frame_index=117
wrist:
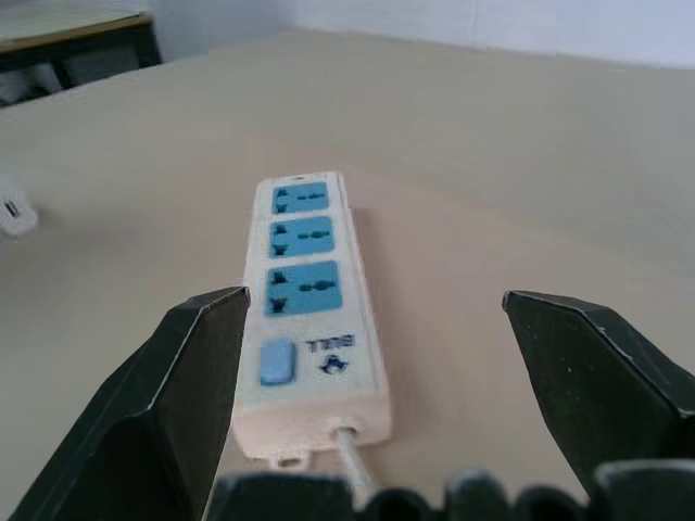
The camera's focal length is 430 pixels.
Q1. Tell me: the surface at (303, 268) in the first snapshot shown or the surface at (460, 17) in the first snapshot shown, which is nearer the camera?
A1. the surface at (303, 268) in the first snapshot shown

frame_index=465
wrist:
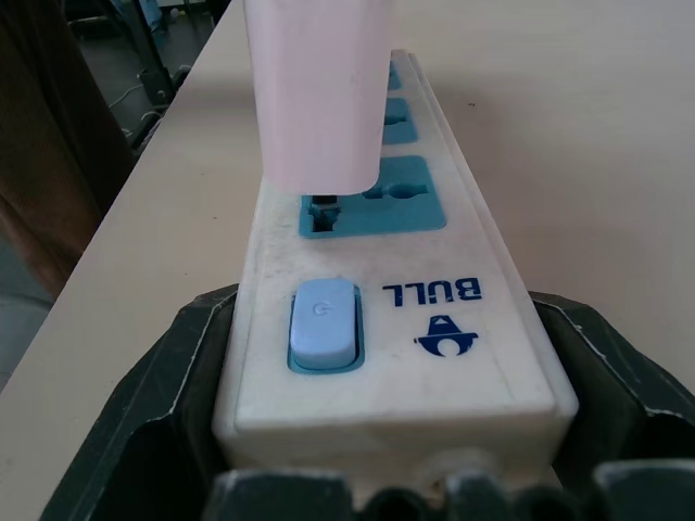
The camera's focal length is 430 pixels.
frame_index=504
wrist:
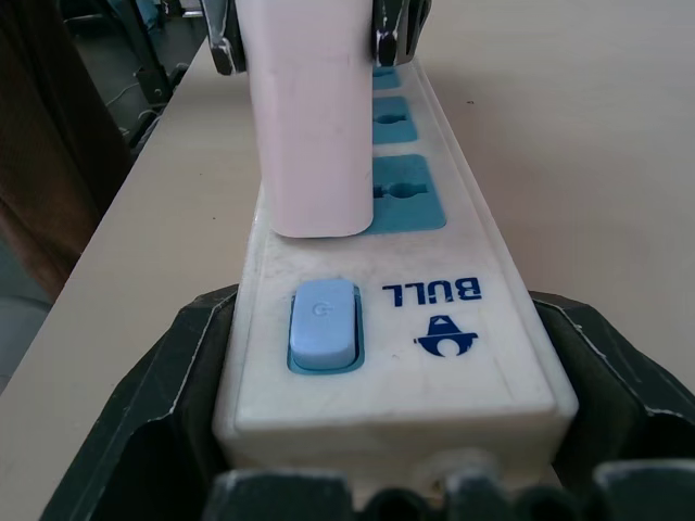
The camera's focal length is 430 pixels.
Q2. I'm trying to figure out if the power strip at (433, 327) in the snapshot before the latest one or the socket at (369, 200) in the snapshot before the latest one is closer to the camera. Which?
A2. the power strip

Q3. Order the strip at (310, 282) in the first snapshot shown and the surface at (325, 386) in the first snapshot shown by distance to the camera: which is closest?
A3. the surface at (325, 386) in the first snapshot shown

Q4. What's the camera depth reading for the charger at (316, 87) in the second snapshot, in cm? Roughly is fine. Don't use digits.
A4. six centimetres

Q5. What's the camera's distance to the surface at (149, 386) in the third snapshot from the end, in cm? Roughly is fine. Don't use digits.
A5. six centimetres

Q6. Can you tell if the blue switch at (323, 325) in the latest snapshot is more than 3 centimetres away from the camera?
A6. yep

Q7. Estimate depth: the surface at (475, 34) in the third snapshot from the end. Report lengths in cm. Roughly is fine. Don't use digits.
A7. sixty-two centimetres

